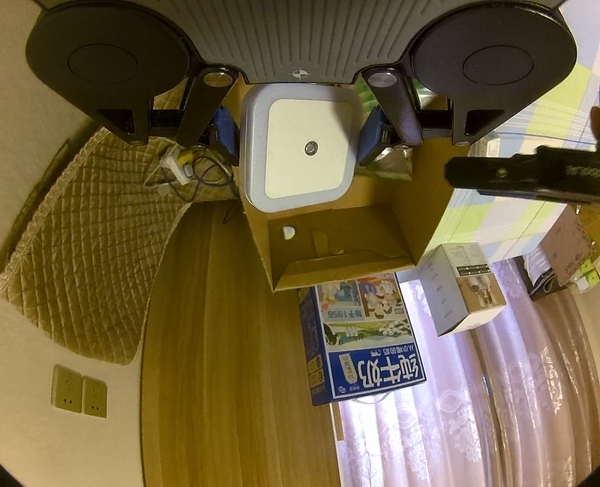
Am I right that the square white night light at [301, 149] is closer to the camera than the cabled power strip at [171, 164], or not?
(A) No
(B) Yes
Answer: (B)
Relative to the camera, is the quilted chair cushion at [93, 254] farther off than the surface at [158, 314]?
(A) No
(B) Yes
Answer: (A)
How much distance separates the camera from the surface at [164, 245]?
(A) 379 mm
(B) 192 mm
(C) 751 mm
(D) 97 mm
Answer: (C)
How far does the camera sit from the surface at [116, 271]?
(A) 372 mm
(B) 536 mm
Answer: (B)
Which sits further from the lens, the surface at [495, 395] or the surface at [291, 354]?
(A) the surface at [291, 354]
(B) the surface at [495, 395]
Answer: (B)
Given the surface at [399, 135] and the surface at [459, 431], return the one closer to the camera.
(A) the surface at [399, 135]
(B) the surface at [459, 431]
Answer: (A)
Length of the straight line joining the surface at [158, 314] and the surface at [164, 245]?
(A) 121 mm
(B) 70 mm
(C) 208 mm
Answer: (C)
